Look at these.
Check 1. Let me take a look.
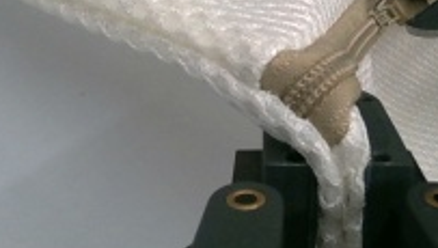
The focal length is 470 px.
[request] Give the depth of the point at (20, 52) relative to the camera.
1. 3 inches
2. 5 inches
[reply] 2
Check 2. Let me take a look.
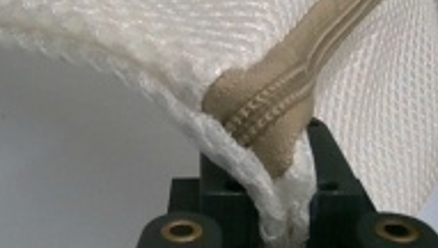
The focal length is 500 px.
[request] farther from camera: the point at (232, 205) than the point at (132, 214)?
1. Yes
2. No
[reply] 2
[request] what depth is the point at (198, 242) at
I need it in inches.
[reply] 3 inches
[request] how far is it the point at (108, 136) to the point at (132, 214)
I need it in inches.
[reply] 1 inch
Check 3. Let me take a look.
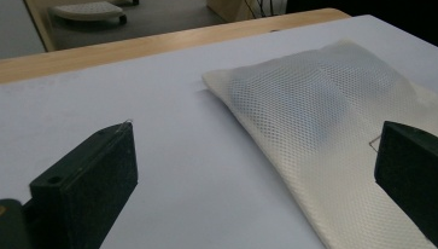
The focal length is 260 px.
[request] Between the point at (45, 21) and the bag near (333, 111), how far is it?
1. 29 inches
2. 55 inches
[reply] 2
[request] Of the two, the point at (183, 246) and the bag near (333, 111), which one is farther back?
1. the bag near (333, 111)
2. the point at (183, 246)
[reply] 1
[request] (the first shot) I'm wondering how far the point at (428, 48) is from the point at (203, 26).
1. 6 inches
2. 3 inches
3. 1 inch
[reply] 1
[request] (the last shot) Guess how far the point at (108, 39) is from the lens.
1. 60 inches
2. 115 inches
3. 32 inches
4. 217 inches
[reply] 1
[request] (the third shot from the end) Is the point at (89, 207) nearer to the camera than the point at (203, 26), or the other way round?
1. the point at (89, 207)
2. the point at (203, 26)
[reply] 2
